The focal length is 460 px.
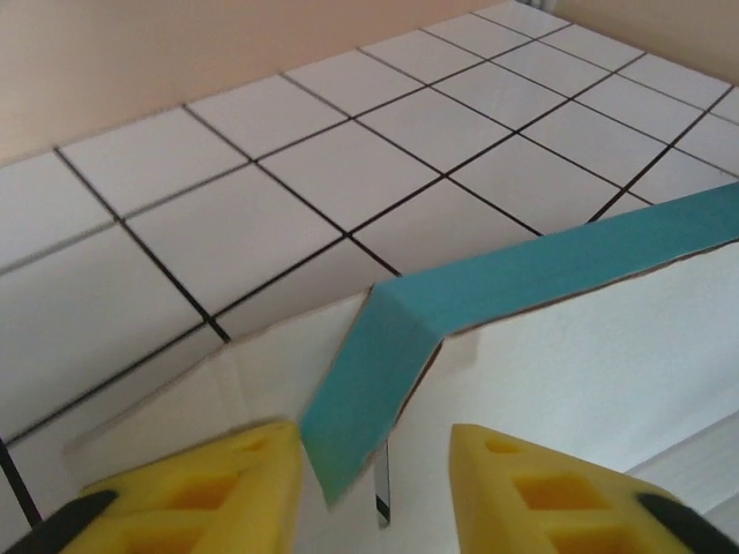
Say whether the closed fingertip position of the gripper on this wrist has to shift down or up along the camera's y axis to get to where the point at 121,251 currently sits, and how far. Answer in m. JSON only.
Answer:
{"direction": "up", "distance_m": 0.051}

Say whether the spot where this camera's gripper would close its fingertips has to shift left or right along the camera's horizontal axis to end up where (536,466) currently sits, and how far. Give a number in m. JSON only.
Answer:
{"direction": "right", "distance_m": 0.025}

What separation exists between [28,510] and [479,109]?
1.355 ft

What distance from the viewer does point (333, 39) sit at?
17.50 inches

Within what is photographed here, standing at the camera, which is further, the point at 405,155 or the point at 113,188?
the point at 405,155

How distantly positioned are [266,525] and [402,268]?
0.216 meters

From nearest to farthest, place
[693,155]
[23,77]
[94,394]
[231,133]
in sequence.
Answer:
[94,394], [23,77], [231,133], [693,155]

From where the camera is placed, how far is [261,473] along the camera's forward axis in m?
0.070

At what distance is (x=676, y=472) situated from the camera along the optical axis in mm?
208

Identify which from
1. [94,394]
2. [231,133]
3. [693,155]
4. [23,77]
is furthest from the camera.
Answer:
[693,155]

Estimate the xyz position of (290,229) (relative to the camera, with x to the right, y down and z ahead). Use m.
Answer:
(-0.049, -0.032, 0.289)

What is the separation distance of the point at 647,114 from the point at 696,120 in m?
0.051

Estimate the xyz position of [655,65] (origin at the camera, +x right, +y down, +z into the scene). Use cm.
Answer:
(33.0, -24.6, 51.8)

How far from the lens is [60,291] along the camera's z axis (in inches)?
9.56

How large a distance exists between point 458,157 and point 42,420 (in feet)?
1.022

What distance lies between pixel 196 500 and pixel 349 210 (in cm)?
24.8

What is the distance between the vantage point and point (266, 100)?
15.27 inches

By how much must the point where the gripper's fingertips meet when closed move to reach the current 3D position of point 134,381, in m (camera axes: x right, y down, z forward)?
(-0.111, 0.014, 0.120)

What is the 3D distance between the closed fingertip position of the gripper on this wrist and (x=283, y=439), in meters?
0.021

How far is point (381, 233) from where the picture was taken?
29.4 cm

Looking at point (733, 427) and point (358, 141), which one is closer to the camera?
point (733, 427)

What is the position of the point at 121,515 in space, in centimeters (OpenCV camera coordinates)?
(-3.2, 3.1, 5.9)

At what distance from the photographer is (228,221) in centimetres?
28.9

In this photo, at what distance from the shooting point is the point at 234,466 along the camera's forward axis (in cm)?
7.2

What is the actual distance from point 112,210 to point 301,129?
0.154 metres

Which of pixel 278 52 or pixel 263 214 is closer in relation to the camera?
pixel 263 214

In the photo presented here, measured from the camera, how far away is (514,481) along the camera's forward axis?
0.223 feet
